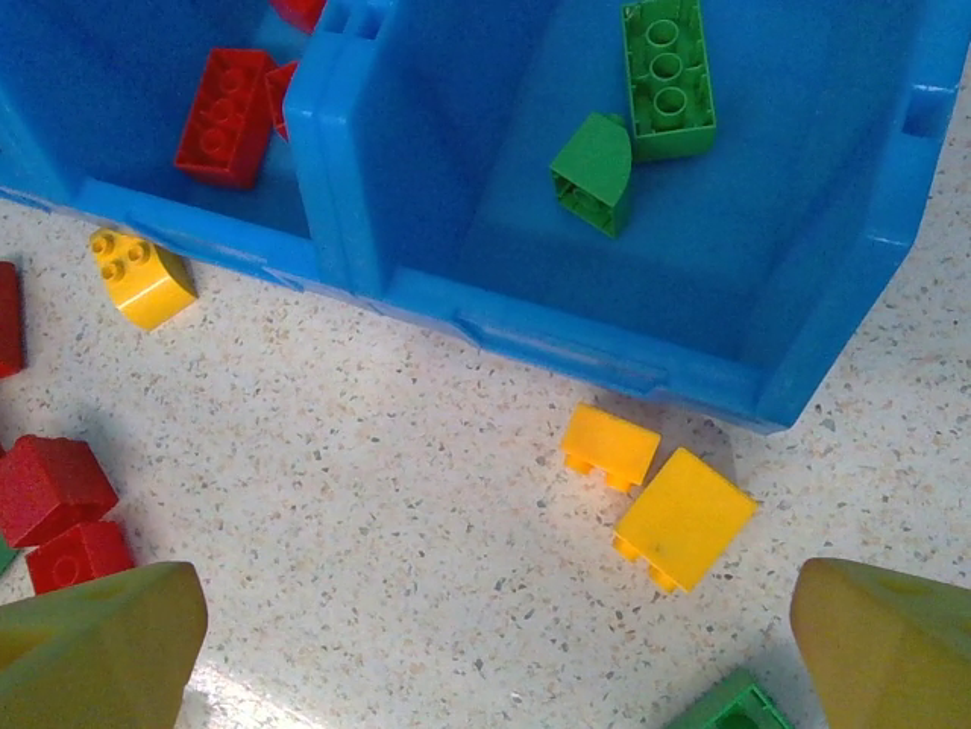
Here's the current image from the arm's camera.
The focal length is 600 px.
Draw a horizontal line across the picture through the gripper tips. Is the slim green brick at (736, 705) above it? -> no
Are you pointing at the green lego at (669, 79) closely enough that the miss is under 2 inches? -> no
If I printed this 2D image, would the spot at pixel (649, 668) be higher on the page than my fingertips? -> no
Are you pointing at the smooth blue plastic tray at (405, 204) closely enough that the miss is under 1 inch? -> no
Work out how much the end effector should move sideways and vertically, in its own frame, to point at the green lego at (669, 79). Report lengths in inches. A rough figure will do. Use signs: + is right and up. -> (3, 3)
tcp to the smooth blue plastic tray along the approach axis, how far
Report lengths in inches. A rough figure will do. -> 6
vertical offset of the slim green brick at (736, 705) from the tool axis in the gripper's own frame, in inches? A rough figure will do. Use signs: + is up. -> -5
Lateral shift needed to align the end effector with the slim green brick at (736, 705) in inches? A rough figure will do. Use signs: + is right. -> 3
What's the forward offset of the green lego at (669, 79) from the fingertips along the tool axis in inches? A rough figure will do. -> 8
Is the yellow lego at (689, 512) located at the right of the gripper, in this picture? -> yes
